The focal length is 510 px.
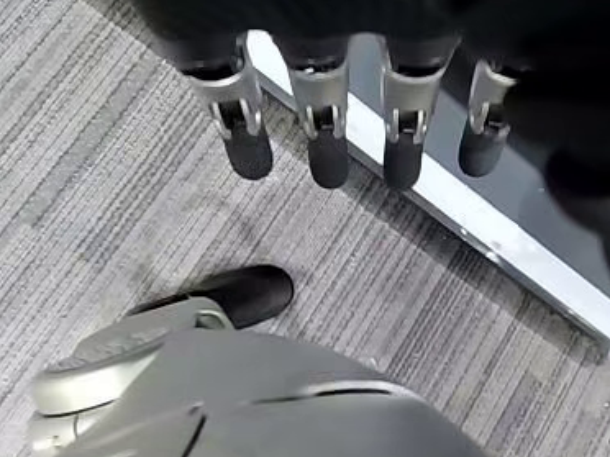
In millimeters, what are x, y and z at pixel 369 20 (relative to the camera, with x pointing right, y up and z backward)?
(10, 30, -77)

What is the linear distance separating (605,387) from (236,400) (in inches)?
29.52

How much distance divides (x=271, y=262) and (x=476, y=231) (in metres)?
0.248

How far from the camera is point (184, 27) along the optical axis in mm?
91

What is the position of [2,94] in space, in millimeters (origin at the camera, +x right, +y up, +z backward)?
(-299, 131, -605)

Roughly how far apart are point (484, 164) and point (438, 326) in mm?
521

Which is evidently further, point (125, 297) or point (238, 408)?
point (125, 297)

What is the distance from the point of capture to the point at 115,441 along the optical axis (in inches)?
4.72

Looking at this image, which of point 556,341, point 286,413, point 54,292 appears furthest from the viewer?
point 556,341

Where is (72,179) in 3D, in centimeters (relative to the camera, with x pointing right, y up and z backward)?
(-23.8, 4.7, -60.5)

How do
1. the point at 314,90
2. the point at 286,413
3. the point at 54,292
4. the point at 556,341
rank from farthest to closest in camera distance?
the point at 556,341, the point at 54,292, the point at 314,90, the point at 286,413

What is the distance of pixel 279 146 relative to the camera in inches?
25.38

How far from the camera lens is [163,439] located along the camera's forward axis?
0.113 meters

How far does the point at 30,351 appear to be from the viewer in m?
0.577

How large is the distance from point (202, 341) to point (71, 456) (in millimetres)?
63

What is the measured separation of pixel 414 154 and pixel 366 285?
0.473 meters

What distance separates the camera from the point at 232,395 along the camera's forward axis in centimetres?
12.5

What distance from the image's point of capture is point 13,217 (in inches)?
23.30

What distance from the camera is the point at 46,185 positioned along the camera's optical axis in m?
0.600

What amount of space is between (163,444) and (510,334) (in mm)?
644

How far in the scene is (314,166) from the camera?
0.654ft

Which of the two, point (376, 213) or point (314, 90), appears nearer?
point (314, 90)

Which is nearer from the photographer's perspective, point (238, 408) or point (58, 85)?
point (238, 408)
